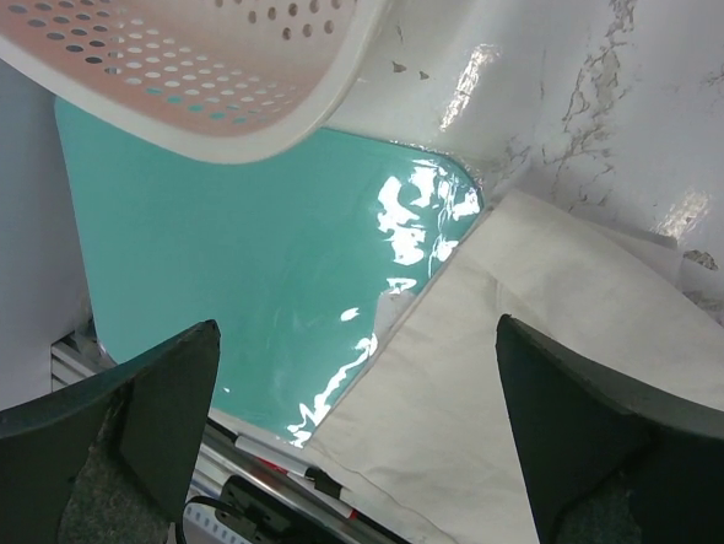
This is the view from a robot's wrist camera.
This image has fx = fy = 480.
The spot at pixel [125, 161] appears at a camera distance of 33.2 cm.
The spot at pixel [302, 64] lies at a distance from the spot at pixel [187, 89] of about 6.1 cm.
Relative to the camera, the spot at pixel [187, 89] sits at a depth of 22.6 cm.
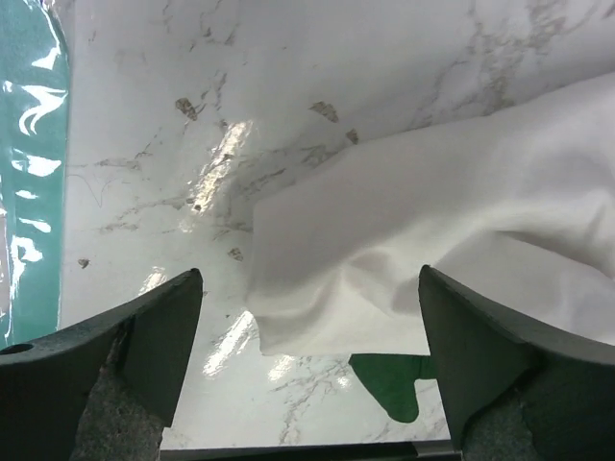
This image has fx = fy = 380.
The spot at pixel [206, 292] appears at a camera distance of 22.1 cm.
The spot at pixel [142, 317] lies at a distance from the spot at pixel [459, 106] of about 18.1 cm.
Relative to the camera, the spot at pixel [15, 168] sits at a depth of 14.8 cm.
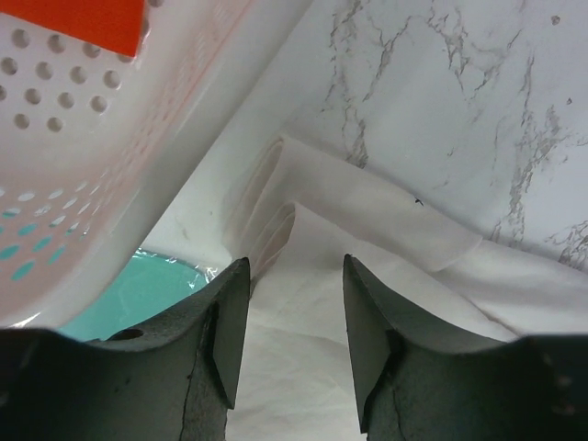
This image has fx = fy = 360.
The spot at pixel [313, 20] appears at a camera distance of 14.6 cm.
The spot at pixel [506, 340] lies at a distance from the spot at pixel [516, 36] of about 16.2 cm.
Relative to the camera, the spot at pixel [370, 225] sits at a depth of 17.8 cm.
